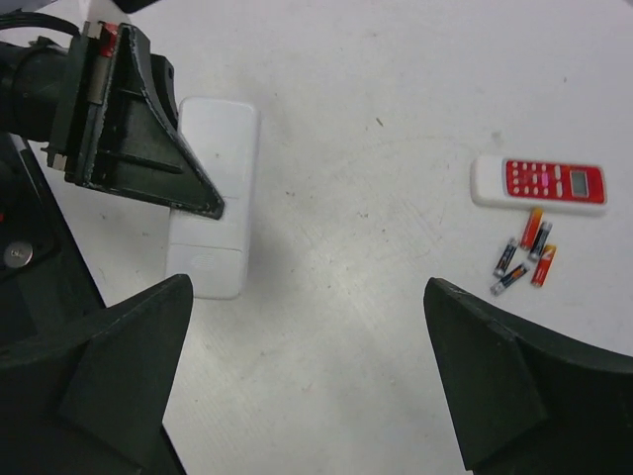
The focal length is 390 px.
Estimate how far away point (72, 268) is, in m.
0.396
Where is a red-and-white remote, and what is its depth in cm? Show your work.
Pixel: (504, 182)
Opposite edges: (471, 179), (605, 190)
Apparent size = √((605 − 471)² + (190 − 179)²) = 134 px
Actual size ≈ 13.0 cm
Depth = focal length × actual size / apparent size = 390 × 13.0 / 134 = 37.8 cm
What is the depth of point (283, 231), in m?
0.400
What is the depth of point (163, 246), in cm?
40.0
